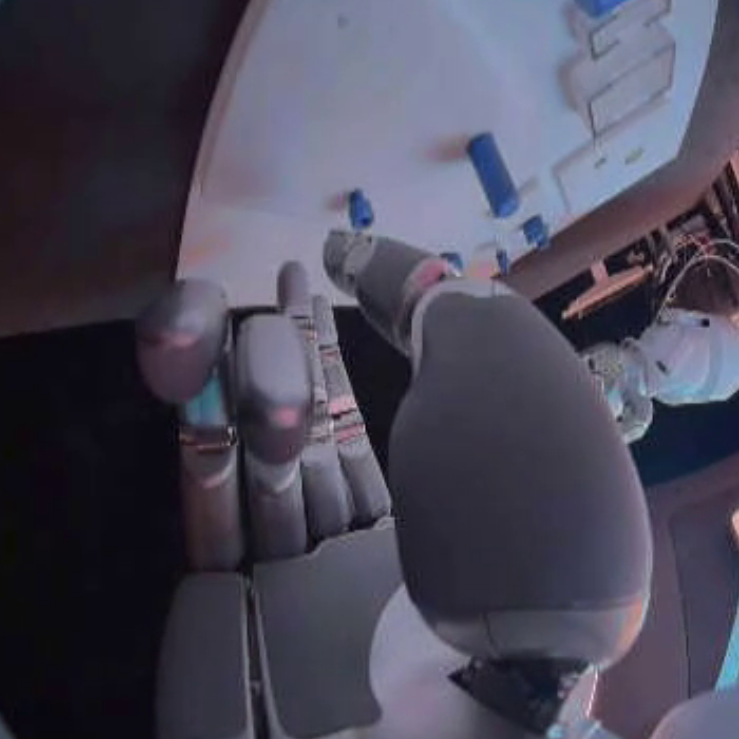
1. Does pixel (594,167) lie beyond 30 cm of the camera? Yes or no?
no
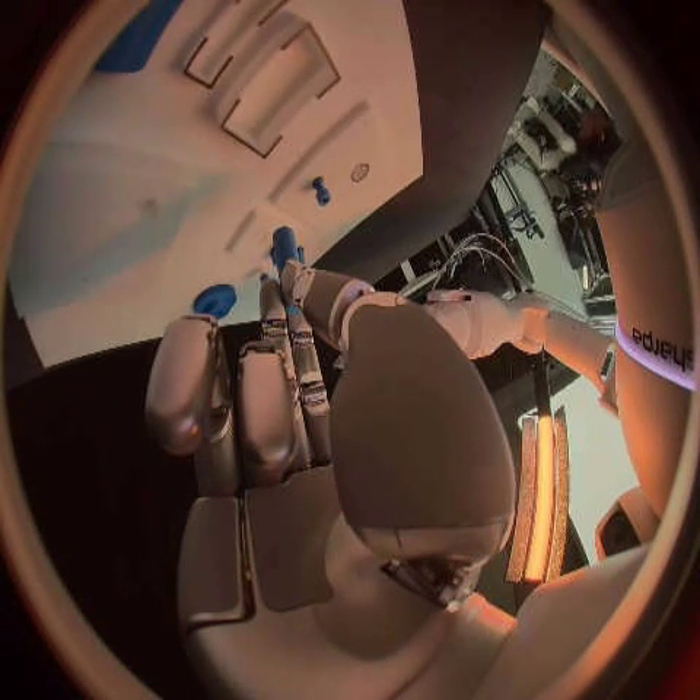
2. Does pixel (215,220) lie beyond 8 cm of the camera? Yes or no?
yes
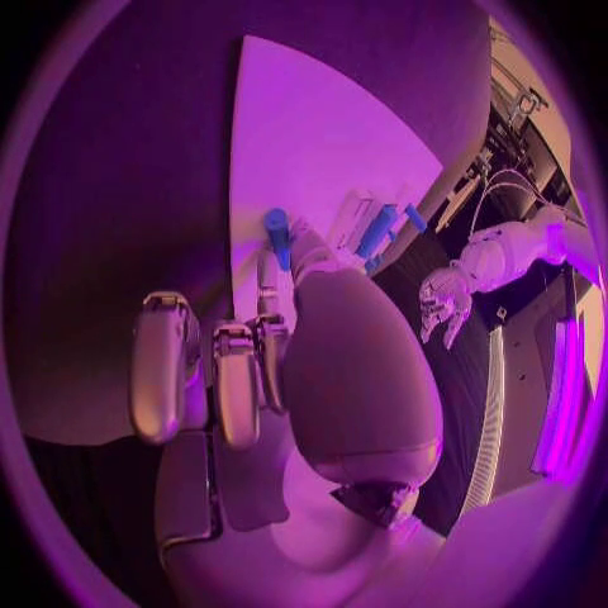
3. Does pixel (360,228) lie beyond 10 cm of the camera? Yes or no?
yes
